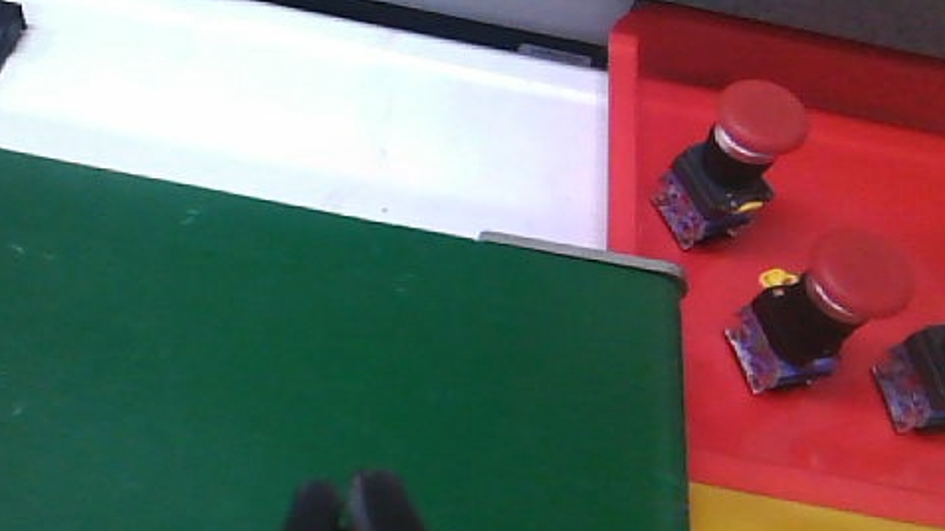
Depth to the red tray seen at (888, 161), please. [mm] About 493 mm.
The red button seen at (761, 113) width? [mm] About 35 mm.
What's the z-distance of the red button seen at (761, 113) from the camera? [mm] About 394 mm.
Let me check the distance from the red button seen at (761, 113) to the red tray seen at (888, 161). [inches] About 5.7 in.
